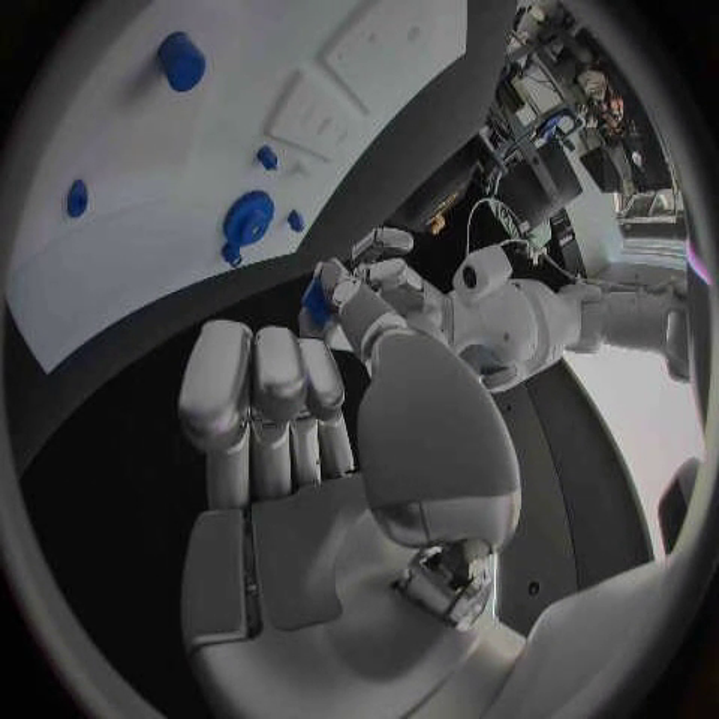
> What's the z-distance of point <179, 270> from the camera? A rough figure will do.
16 cm
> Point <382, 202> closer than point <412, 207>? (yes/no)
Yes
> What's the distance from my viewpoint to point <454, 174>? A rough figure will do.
96 cm
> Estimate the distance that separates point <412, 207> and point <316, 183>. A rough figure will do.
117 cm
